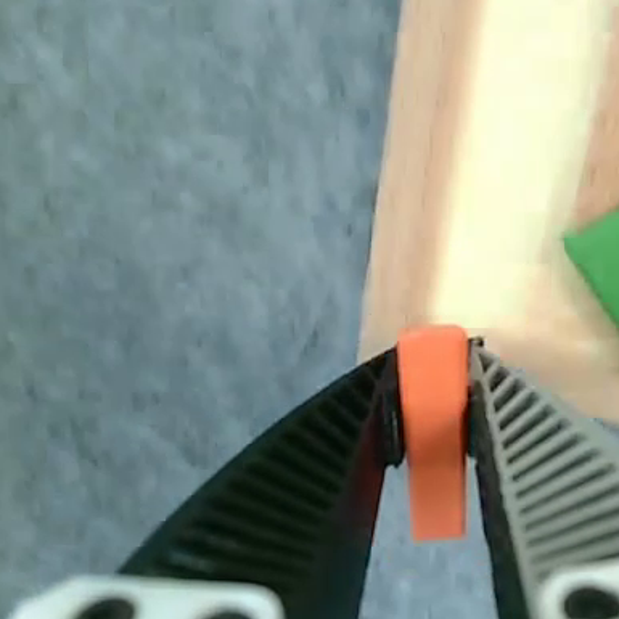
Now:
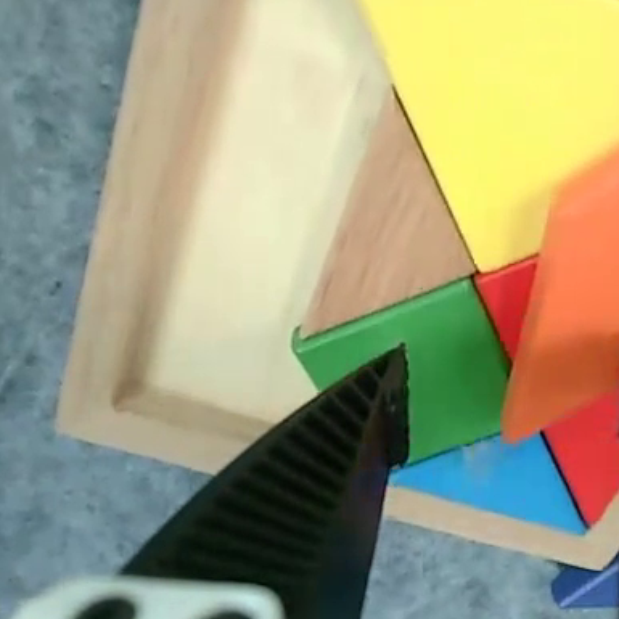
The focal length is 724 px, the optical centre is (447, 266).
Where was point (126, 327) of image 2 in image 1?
[409, 257]
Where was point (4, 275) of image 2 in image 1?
[307, 225]
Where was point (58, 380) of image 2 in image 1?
[353, 323]
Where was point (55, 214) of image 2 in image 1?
[345, 159]
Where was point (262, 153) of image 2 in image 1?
[517, 62]
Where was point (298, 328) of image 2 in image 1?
[563, 235]
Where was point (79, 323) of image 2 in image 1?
[372, 254]
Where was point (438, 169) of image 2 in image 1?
out of view
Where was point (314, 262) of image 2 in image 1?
[572, 165]
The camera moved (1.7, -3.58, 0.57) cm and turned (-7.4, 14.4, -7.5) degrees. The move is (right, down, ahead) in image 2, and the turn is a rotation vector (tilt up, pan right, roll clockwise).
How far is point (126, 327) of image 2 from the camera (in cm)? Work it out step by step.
In image 1: (409, 257)
Lens distortion: small
Corrected for the turn = (409, 257) rotated by (7.4, -14.4, 7.5) degrees = (227, 142)
Disparity in y = 142 - 327 = -185 px
Pixels from centre = 142 - 266 = -124 px
Depth = (focal length × move down - pixels from centre × move ahead) / disparity = (724 × (-3.58) - (-124) × 0.57) / (-185) = (-2591.92 - (-70.68)) / (-185) = -2521.24 / (-185) = 13.6 cm
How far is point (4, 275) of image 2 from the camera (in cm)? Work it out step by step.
In image 1: (307, 225)
Lens distortion: small
Corrected for the turn = (307, 225) rotated by (7.4, -14.4, 7.5) degrees = (114, 89)
Disparity in y = 89 - 275 = -186 px
Pixels from centre = 89 - 266 = -177 px
Depth = (focal length × move down - pixels from centre × move ahead) / disparity = (724 × (-3.58) - (-177) × 0.57) / (-186) = (-2591.92 - (-100.89)) / (-186) = -2491.03 / (-186) = 13.4 cm
